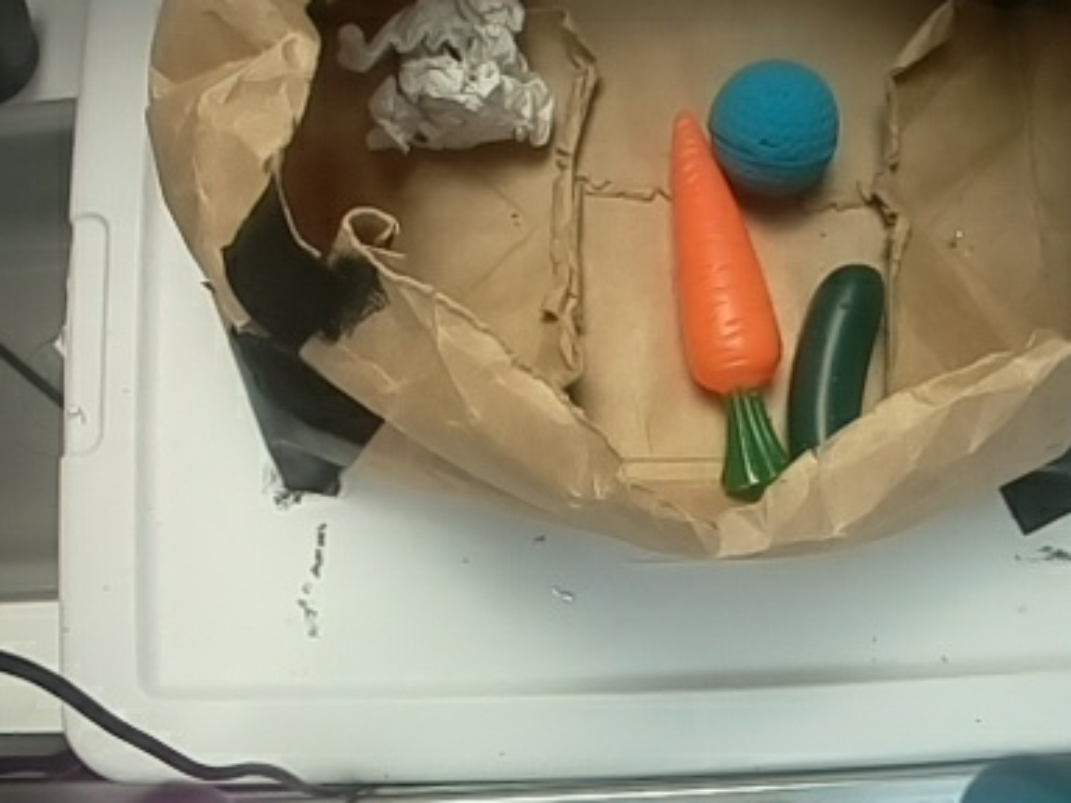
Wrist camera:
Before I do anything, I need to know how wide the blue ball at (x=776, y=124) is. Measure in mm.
Something like 39 millimeters.
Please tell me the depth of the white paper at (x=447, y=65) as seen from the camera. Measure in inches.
About 10.4 inches.
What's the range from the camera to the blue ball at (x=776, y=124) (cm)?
The depth is 27.4 centimeters.
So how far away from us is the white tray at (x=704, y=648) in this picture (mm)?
It's about 292 millimeters away.
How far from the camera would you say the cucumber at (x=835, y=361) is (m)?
It's 0.282 meters away.
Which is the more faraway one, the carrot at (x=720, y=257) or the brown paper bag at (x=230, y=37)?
The carrot, I'd say.
